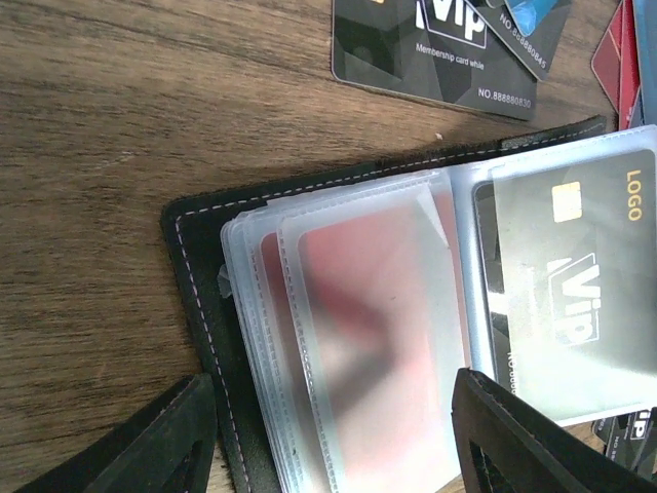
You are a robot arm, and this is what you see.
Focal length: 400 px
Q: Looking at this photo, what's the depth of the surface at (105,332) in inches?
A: 3.4
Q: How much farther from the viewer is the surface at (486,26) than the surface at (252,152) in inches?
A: 1.3
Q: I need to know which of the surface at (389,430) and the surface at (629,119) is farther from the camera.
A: surface at (629,119)
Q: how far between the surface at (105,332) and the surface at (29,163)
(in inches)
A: 1.4
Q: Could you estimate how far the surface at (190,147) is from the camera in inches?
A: 3.6
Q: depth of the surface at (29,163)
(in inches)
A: 3.0
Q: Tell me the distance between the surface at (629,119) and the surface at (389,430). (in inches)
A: 6.8
